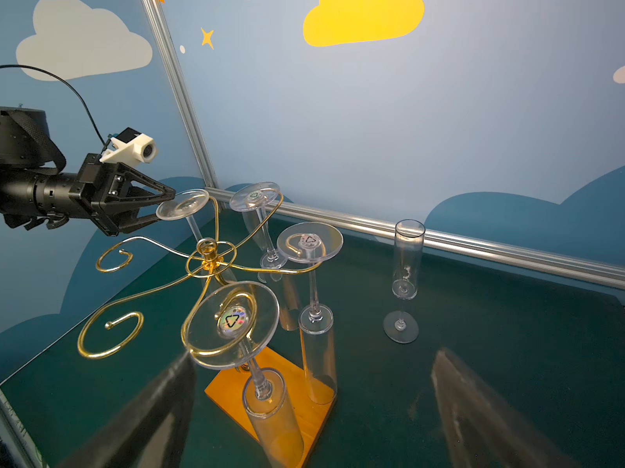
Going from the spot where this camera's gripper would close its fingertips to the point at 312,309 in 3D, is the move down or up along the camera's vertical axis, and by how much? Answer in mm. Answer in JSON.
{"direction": "down", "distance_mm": 43}

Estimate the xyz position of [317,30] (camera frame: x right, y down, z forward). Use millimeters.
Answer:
(10, -424, 552)

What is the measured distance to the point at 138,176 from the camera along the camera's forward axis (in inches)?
13.67

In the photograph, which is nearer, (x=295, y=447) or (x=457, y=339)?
(x=295, y=447)

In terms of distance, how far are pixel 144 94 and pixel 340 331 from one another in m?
0.84

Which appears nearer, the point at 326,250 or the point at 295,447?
the point at 326,250

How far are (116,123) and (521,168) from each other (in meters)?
1.01

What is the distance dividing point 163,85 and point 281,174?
0.46m

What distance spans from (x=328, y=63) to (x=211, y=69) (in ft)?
1.26

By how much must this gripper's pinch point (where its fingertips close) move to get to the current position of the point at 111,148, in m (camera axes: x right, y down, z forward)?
(-0.257, -0.148, 0.230)

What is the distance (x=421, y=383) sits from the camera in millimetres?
481

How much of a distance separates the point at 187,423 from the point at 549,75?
0.64m

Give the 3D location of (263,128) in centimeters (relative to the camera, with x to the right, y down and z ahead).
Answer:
(-14.8, -30.1, 76.9)

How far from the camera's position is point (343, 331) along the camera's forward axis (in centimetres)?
57.6

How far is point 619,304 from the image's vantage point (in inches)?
21.33

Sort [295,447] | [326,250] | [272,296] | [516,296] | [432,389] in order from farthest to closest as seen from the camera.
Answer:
[516,296], [432,389], [295,447], [326,250], [272,296]

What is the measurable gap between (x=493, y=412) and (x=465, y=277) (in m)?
0.66

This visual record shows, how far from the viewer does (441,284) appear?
0.64 metres

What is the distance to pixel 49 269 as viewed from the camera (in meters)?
0.67

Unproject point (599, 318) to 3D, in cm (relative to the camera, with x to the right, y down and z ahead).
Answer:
(55.0, 15.1, 52.6)

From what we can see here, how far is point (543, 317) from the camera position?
0.54 m

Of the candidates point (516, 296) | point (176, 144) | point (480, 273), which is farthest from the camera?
point (176, 144)

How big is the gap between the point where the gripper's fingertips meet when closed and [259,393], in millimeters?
200

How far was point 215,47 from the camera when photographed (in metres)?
0.69

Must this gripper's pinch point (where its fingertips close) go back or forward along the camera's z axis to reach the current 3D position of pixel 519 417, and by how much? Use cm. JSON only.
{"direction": "back", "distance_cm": 2.9}

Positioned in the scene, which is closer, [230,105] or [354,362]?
[354,362]

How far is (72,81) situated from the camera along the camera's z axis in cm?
61.4
